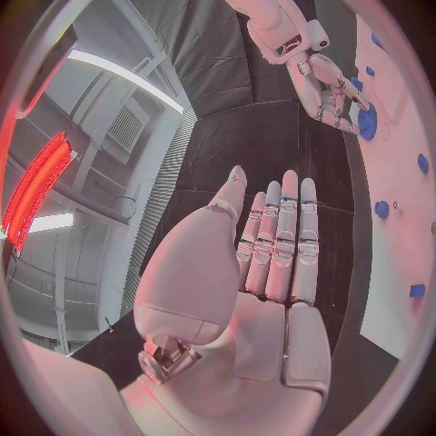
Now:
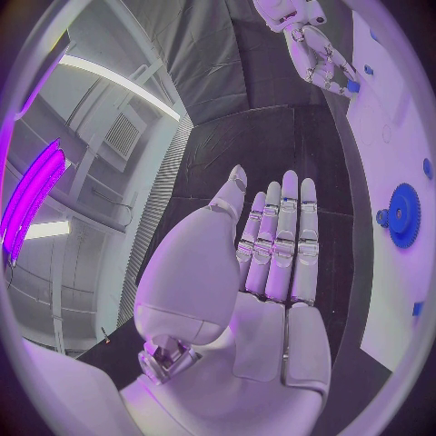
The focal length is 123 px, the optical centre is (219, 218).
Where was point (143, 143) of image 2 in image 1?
[146, 135]
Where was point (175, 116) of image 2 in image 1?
[179, 109]
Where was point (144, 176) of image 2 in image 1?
[148, 169]
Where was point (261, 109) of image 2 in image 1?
[265, 103]
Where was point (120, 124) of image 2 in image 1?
[123, 117]
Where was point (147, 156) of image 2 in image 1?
[150, 149]
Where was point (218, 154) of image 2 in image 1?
[222, 147]
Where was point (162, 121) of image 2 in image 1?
[165, 113]
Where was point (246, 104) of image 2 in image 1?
[250, 98]
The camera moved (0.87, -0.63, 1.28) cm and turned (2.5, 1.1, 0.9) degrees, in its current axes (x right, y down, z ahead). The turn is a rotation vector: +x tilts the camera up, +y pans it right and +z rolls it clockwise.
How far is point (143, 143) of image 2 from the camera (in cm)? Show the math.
Match in image 1: (146, 135)
Lens distortion: too large to triangulate
Depth ~ 201.6 cm
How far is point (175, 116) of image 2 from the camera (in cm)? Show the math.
Match in image 1: (179, 109)
Lens distortion: too large to triangulate
Depth ~ 171.0 cm
